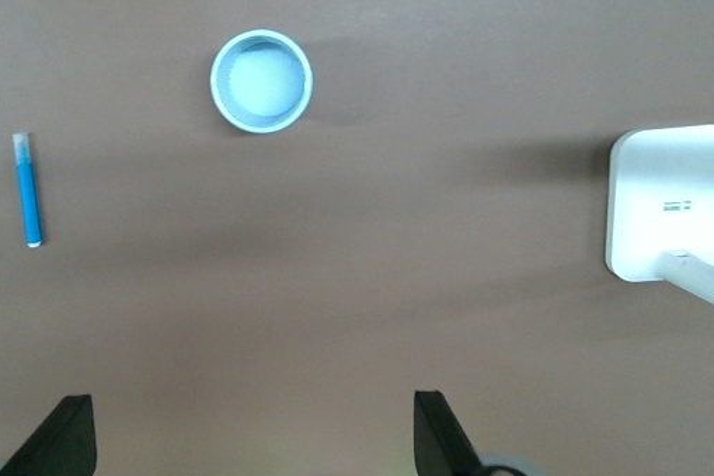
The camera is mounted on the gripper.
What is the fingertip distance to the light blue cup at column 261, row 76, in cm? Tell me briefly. Straight-line range from the fingertips to the light blue cup at column 261, row 76: 44.5cm.
